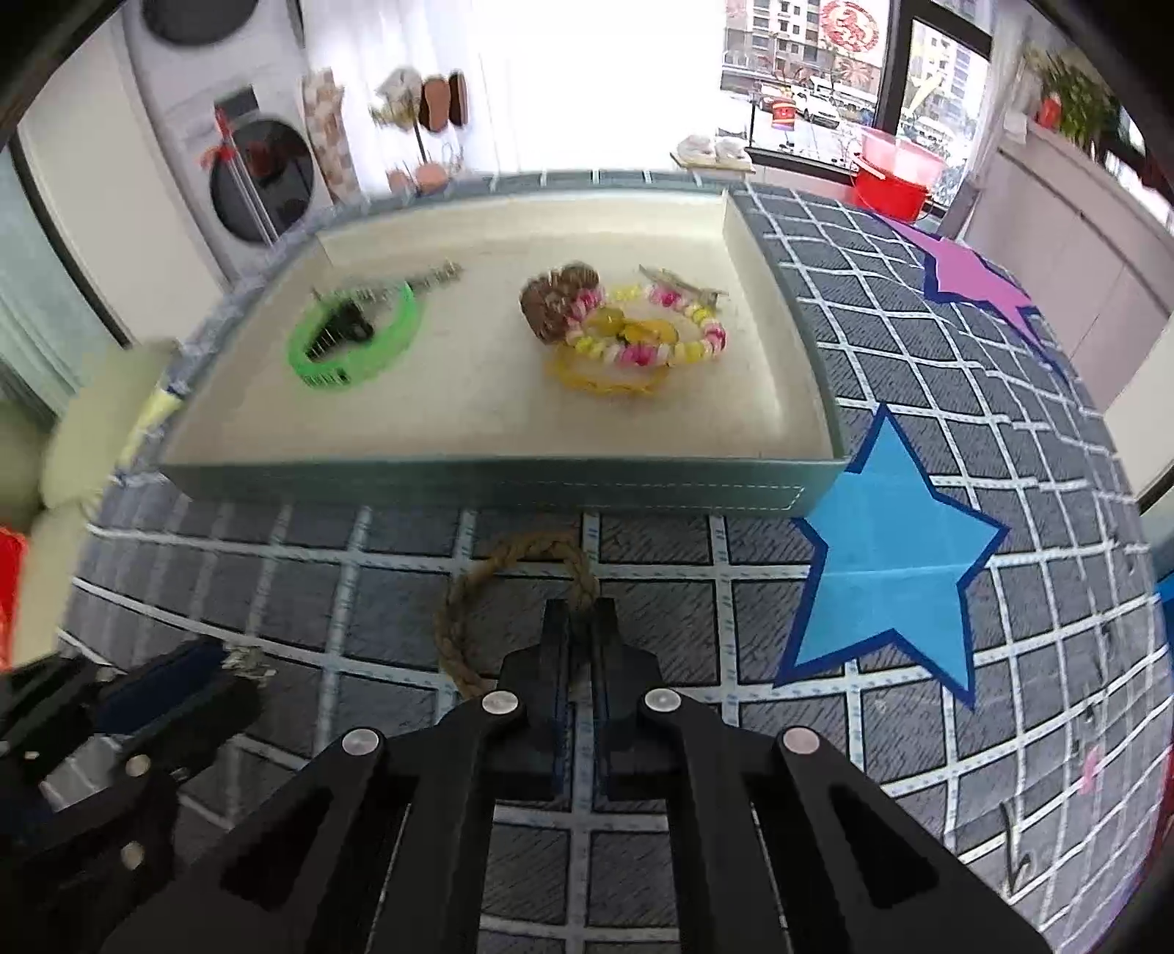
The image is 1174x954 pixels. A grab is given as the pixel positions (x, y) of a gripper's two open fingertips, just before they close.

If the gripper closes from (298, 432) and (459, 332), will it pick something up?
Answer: No

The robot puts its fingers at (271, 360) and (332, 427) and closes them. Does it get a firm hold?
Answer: No

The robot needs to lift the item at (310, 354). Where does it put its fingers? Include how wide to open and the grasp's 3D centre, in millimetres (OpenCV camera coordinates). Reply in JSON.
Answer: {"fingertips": [[285, 383], [428, 297]], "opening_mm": 90, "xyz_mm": [-116, -86, 207]}

